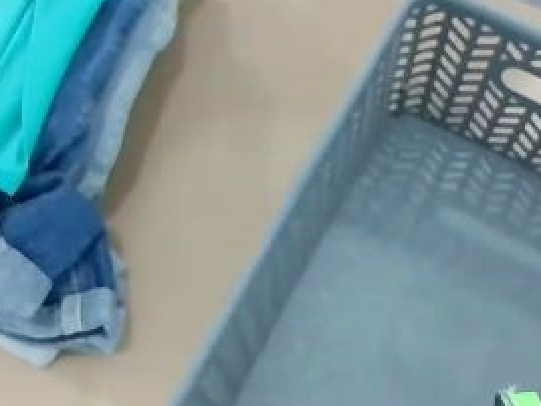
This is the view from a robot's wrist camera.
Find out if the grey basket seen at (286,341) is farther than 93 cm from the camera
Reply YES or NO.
NO
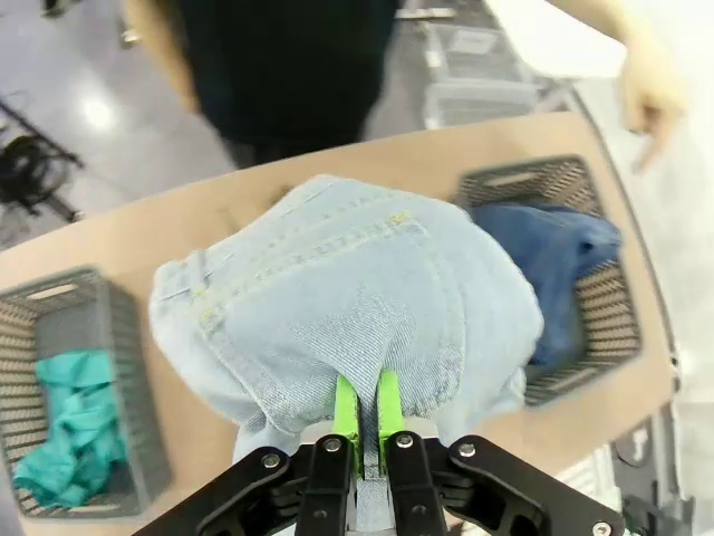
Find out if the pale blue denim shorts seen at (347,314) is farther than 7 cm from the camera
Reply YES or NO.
YES
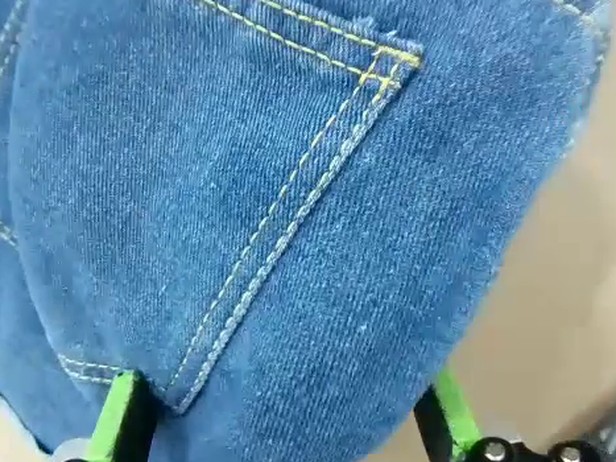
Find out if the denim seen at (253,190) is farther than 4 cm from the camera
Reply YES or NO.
YES
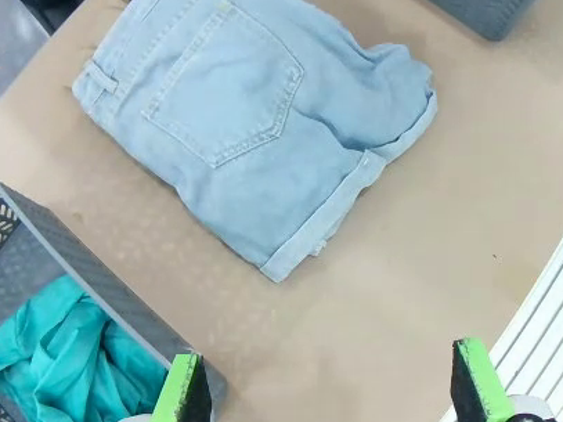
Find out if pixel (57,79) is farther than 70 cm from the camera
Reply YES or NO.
NO
